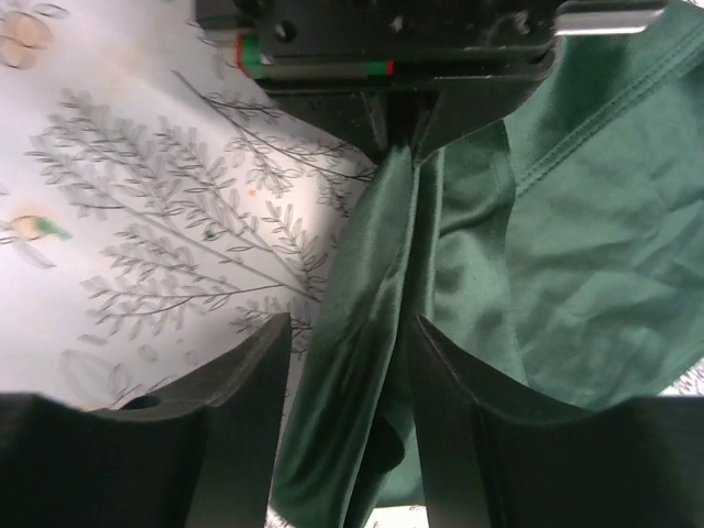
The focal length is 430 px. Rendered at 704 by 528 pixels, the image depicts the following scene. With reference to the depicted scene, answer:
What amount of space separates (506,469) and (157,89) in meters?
0.146

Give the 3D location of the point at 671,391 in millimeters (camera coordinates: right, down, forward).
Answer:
(202, 77, 270)

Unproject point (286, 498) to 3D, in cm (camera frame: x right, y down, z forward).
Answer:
(-2.6, 9.0, 16.7)

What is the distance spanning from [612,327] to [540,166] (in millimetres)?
108

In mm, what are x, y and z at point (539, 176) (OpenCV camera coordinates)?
(86, -42, 197)

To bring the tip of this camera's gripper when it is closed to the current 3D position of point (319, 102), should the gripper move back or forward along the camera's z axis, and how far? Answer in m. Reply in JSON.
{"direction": "back", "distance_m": 0.052}

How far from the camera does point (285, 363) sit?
0.449 ft

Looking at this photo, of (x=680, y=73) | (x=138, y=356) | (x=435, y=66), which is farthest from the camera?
(x=680, y=73)

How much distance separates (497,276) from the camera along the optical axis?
201 millimetres

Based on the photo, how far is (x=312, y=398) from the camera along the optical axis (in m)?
0.163

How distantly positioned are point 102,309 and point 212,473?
0.351 feet

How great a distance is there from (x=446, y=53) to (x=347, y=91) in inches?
0.94

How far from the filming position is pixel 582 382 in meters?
0.241

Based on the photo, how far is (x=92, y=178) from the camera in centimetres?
14.0

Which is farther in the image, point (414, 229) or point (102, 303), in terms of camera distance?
point (414, 229)

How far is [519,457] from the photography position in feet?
0.166

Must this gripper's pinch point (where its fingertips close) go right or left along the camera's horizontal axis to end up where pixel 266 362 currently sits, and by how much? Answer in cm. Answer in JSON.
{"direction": "left", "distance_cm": 2.0}

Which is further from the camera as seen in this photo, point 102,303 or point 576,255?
point 576,255

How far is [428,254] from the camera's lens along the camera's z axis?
173 millimetres

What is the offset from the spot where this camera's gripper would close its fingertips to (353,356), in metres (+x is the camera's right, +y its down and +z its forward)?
(0.002, 0.015, 0.016)

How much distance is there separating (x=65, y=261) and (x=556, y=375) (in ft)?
0.765

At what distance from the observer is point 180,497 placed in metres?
0.061

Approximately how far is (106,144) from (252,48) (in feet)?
0.277

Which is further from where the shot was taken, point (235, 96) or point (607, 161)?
point (607, 161)

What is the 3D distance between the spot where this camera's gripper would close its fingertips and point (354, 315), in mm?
15

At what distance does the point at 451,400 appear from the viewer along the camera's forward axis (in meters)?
0.083

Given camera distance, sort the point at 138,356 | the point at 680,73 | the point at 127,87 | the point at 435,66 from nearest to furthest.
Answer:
the point at 435,66 → the point at 127,87 → the point at 138,356 → the point at 680,73
